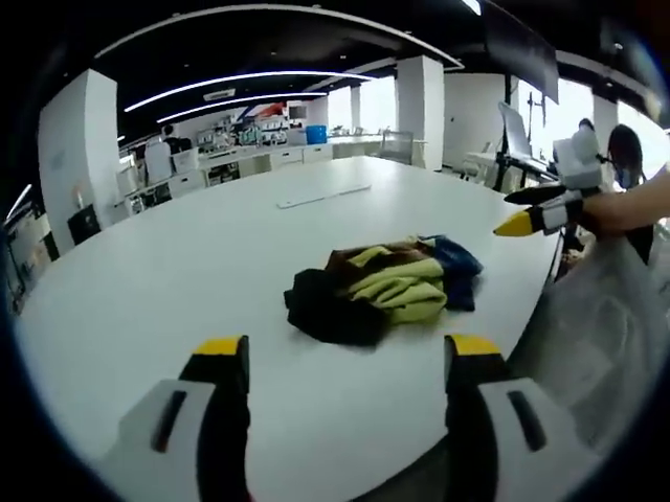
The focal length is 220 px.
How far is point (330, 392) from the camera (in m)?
0.173
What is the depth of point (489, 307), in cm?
24.4
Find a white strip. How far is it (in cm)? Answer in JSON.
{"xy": [289, 94], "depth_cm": 588.0}
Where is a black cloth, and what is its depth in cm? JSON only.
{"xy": [333, 319], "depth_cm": 23.7}
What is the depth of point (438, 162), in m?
4.514
